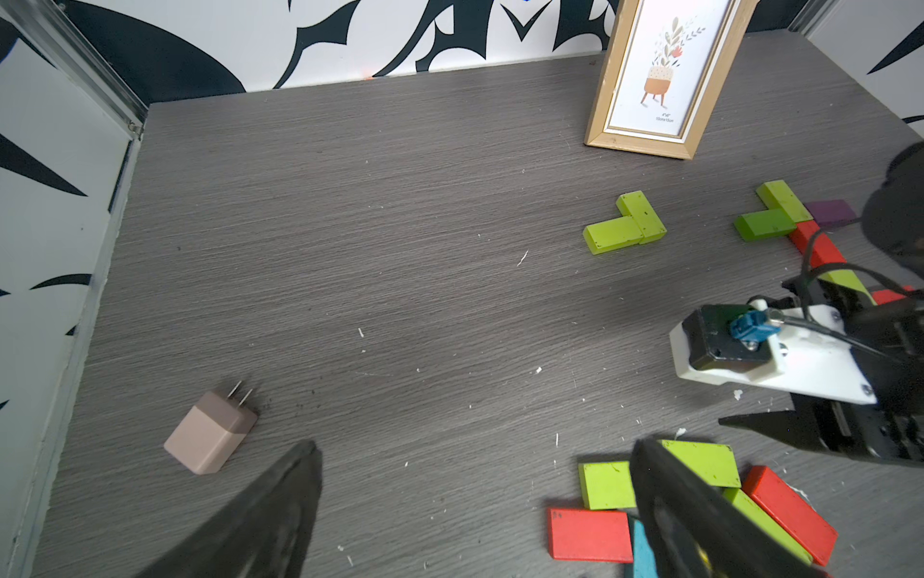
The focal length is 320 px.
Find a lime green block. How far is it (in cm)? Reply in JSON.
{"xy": [707, 458], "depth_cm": 26.5}
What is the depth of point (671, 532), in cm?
8.1
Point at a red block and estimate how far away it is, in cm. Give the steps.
Pixel: (588, 534)
Endpoints: (548, 533), (629, 537)
Apparent span = sqrt((629 - 548)^2 + (537 - 533)^2) = 81 px
True span: about 6.0 cm
Depth = focal length * true span / apparent span = 320 * 6.0 / 81 = 23.7 cm
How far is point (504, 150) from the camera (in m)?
0.433
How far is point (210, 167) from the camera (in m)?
0.405
